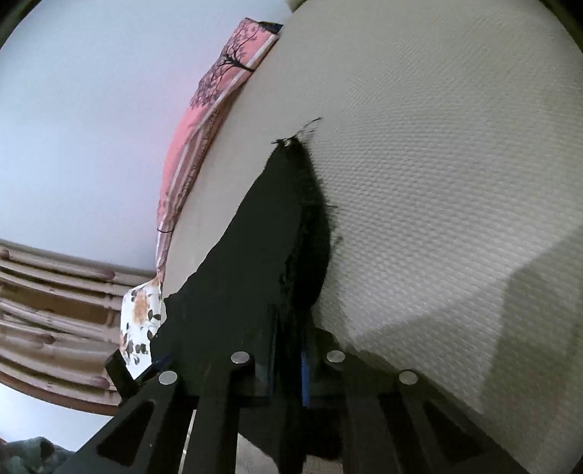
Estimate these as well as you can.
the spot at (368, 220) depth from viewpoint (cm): 9
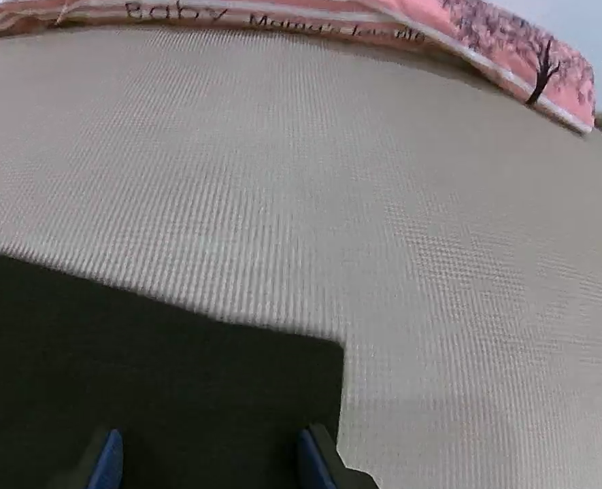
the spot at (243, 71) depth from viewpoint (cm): 30
